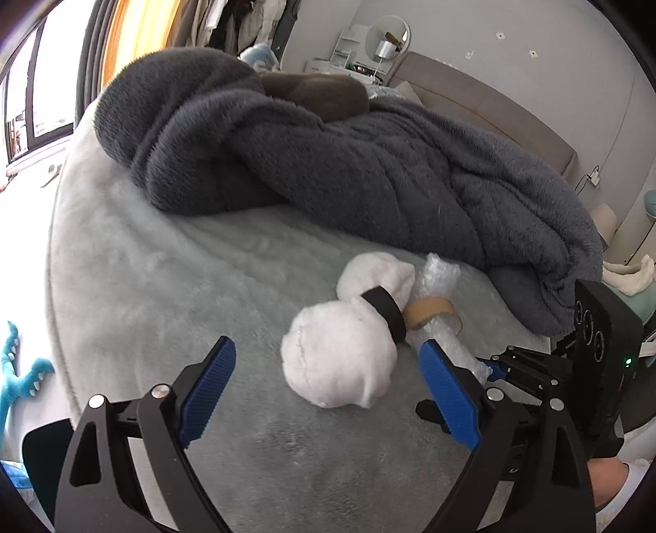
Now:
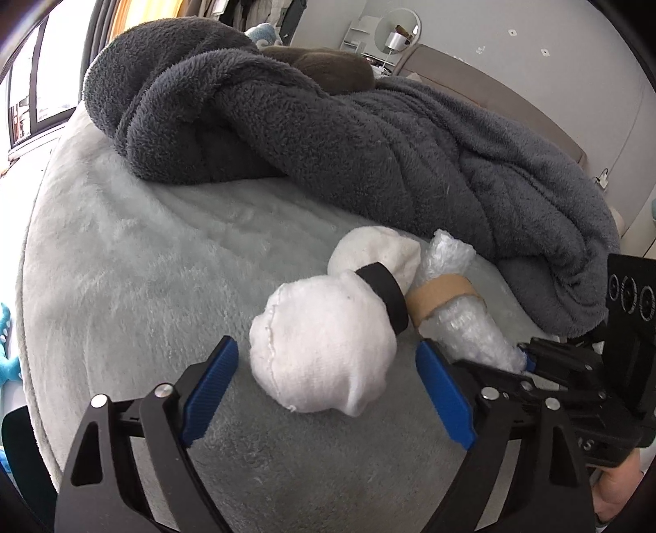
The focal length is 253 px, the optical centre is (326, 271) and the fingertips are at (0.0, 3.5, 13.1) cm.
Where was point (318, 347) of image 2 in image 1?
[340, 358]
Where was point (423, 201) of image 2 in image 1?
[417, 222]
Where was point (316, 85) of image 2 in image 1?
[318, 118]
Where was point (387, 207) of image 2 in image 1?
[384, 229]
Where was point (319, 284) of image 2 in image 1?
[336, 308]
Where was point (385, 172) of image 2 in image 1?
[382, 199]
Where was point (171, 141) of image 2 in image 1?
[191, 178]
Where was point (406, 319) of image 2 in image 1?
[404, 332]
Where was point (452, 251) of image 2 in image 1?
[442, 272]
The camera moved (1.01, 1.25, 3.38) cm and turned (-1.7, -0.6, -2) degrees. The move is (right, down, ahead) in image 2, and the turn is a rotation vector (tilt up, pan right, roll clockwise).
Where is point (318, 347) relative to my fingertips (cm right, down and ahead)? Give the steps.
Match in image 1: (340, 358)
Lens distortion: small
With the camera's turn undone = (340, 358) rotated by (1.7, 0.6, 2) degrees = (340, 350)
Disparity in x = 340 - 318 = 22 px
Pixels from centre = 340 - 326 = 14 px
Depth = (focal length × move right - pixels from centre × move ahead) / disparity = (253 × 1.01 - 14 × 3.38) / 22 = (255.53 - 47.32) / 22 = 208.21 / 22 = 9.5 cm
Right of the camera = (x - centre x) × depth / focal length = (318 - 326) × 9.5 / 253 = -0.3 cm
Down from the camera = (y - centre y) × depth / focal length = (347 - 271) × 9.5 / 253 = 2.9 cm
From the fingertips = (right, down, depth) - fingertips = (-0.3, 2.9, 9.5) - (0.0, 3.5, 13.1) = (-0.3, -0.6, -3.6) cm
Between the fingers? maybe
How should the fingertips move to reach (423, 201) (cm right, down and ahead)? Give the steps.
Match in image 1: (417, 222)
Lens distortion: too large to triangulate
Depth ≈ 26.1 cm
Right of the camera ≈ 10.9 cm
Down from the camera ≈ -7.9 cm
From the fingertips = (right, down, depth) - fingertips = (10.9, -7.9, 26.1) - (0.0, 3.5, 13.1) = (10.9, -11.4, 13.0) cm
Between the fingers? no
